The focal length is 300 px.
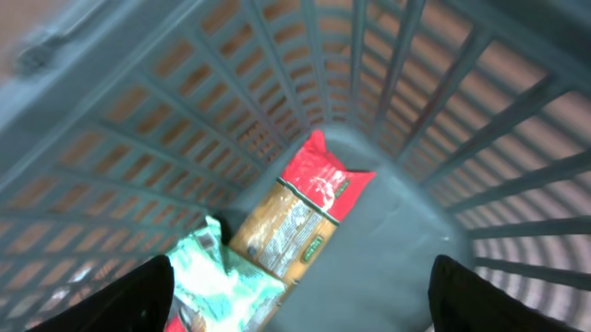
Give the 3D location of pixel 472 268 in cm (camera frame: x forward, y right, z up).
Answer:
(29.5, 17.5, -10.0)

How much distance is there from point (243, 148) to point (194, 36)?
0.134 meters

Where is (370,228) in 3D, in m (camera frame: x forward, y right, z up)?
(0.332, 0.082, -0.067)

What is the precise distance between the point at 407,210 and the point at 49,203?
12.23 inches

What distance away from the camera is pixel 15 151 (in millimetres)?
148

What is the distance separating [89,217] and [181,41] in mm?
146

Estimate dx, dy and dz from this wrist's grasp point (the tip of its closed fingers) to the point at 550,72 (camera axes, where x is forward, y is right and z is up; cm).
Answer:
(2.5, 10.5, 7.3)

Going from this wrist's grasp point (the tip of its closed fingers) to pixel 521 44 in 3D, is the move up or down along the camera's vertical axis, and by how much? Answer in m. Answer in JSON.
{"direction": "up", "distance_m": 0.084}

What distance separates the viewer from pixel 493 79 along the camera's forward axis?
14.5 centimetres

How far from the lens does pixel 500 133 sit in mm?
167

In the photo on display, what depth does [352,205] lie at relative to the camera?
0.321m

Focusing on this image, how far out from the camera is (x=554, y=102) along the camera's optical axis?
129 millimetres

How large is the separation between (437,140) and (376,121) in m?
0.073

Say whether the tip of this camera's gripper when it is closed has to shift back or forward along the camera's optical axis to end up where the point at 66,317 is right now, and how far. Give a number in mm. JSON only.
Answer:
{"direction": "back", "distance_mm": 36}

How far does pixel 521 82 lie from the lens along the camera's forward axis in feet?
0.441

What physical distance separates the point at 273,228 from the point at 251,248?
32 millimetres

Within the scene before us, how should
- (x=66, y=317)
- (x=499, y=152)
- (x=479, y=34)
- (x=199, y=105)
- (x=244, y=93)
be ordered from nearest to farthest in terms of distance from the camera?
(x=66, y=317) → (x=479, y=34) → (x=499, y=152) → (x=199, y=105) → (x=244, y=93)

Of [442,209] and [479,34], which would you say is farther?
[442,209]

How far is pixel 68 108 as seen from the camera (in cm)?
15.0

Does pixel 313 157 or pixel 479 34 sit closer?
pixel 479 34

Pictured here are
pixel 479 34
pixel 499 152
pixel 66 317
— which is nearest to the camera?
pixel 66 317

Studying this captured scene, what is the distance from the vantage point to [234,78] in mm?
212

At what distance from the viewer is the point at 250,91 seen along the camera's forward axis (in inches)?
9.23

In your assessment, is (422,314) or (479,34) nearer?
(479,34)

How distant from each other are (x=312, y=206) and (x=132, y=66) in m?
0.205

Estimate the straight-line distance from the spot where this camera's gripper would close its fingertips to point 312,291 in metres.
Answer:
0.258

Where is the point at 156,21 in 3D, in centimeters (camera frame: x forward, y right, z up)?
(14.9, -7.0, 7.3)
